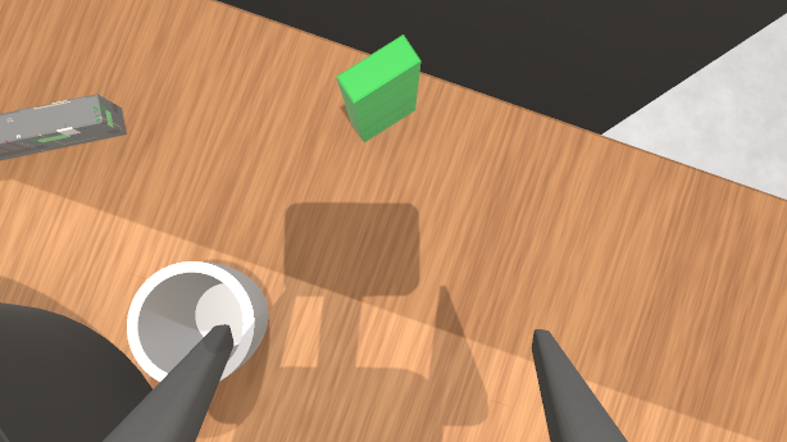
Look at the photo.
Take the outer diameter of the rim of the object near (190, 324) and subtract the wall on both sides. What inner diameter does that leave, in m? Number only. 0.05
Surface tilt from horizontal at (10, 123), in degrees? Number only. 0
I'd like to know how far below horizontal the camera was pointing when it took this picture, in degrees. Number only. 85
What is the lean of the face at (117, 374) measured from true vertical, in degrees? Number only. 9
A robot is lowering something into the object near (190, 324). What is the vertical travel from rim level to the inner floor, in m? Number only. 0.05
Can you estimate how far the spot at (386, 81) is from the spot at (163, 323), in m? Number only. 0.16
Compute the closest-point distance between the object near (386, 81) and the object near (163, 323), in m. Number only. 0.09
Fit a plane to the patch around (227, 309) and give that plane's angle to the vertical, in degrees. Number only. 90
